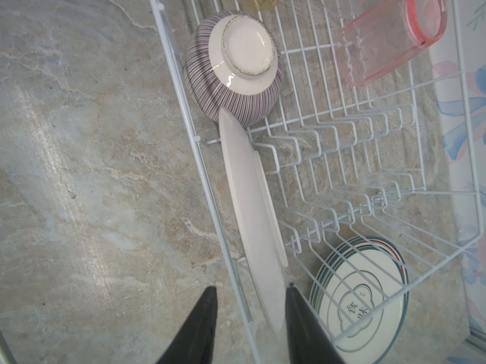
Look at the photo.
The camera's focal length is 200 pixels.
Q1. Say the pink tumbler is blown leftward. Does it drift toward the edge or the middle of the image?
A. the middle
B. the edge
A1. A.

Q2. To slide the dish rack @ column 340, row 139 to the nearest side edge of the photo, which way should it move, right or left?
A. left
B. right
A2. B.

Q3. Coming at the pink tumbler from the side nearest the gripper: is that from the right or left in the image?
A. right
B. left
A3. B.

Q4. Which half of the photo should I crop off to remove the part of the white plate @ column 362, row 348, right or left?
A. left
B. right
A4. B.

